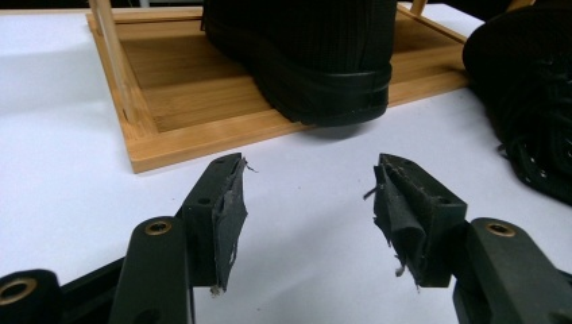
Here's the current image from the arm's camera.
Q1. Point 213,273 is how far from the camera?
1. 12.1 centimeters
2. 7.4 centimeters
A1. 2.

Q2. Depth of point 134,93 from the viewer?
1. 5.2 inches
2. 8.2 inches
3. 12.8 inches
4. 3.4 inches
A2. 2.

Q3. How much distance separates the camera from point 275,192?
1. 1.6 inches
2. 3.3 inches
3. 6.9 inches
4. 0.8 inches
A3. 3.

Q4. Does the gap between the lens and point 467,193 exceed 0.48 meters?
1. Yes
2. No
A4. 2.

